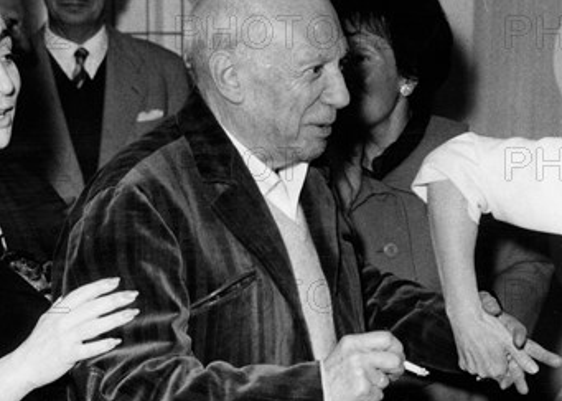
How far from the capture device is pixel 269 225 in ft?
5.18

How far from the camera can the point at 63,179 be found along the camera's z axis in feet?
9.62

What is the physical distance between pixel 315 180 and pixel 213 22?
0.95 feet

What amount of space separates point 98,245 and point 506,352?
63 centimetres

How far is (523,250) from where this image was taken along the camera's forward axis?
2.38m

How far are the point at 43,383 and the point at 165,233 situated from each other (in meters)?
0.25

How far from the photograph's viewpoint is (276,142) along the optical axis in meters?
1.69

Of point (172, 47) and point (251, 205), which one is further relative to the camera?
point (172, 47)

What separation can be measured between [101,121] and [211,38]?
60.5 inches

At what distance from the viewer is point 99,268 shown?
145 cm

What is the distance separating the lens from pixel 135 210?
1466 mm

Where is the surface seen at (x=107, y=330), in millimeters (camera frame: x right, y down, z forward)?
(-203, 153, 1425)

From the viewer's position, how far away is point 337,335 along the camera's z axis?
1.67m

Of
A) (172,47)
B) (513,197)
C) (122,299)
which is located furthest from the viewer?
(172,47)

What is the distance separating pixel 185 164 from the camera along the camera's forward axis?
1.56 m

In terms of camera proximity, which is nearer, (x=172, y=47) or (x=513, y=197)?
(x=513, y=197)

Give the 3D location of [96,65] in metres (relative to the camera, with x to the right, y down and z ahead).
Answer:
(-0.49, -0.36, 3.24)

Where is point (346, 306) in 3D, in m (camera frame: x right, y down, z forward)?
(0.09, 0.15, 1.72)

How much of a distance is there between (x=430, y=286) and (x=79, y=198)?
3.22 ft

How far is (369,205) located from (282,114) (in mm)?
712

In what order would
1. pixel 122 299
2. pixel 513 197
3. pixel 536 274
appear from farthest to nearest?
pixel 536 274 → pixel 513 197 → pixel 122 299

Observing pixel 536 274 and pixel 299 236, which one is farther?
pixel 536 274

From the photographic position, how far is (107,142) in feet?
10.2
